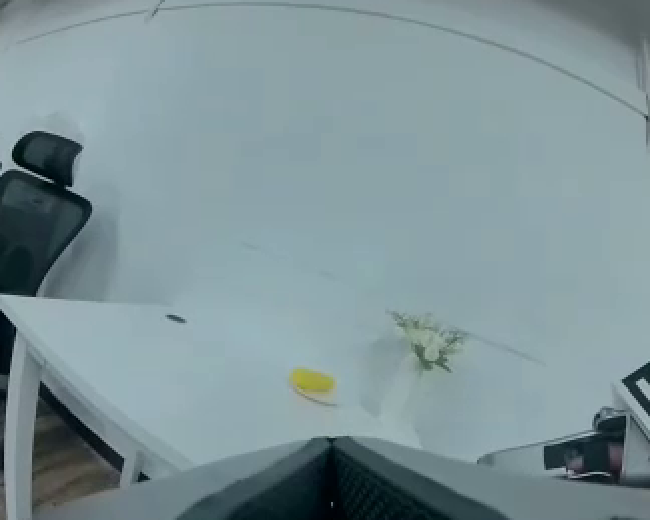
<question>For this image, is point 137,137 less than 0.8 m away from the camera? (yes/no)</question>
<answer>No.</answer>
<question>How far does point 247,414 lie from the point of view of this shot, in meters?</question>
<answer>Maybe 0.514 m.</answer>
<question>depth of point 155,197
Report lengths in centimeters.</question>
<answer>Approximately 116.1 cm.</answer>
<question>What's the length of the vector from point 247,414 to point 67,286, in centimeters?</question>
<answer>Around 128.5 cm.</answer>
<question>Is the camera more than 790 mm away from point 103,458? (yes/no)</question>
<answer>Yes.</answer>
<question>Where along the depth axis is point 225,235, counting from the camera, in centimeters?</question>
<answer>Maybe 106.7 cm.</answer>
